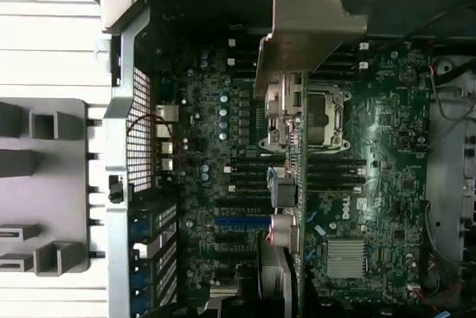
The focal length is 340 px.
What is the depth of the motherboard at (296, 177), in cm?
38.7
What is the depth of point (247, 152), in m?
0.387
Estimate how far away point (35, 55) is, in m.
0.396
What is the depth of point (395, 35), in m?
0.374
